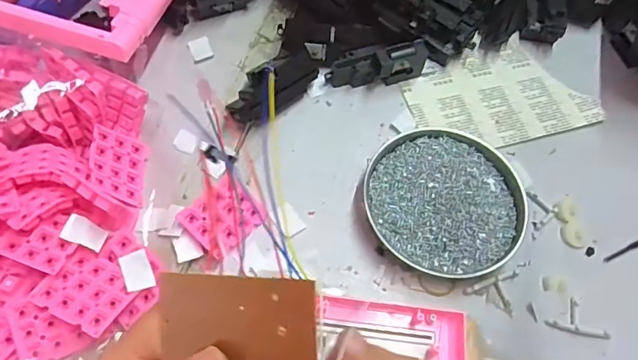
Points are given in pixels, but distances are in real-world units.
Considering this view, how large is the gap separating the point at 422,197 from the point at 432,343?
128mm

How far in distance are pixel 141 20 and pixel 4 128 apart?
0.14 meters

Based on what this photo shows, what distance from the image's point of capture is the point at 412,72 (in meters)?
0.48

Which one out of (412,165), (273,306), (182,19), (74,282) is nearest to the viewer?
(273,306)

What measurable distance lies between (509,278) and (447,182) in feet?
0.31

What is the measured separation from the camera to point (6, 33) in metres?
0.38

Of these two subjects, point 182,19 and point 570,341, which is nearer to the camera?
point 570,341

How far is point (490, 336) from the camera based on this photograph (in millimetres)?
380

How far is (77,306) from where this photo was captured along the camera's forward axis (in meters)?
0.34

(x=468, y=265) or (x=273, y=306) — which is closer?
(x=273, y=306)

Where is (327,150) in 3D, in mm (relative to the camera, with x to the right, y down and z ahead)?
(8, -28, 451)

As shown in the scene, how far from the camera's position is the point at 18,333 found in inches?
13.10

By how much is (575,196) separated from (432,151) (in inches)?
5.39

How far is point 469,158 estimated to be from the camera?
431 mm

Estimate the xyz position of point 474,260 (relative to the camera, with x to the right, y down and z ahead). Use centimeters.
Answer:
(12.5, 6.5, 38.6)

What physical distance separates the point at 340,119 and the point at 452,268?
0.580 ft

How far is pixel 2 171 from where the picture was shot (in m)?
0.35

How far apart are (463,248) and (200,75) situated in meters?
0.29

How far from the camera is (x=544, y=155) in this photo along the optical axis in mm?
459

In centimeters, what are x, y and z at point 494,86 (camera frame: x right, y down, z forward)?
(18.0, -9.6, 49.3)

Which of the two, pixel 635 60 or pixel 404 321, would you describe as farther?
pixel 635 60

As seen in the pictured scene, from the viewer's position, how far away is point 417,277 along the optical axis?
1.300 ft

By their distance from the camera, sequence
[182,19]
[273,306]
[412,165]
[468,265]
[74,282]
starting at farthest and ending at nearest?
[182,19]
[412,165]
[468,265]
[74,282]
[273,306]
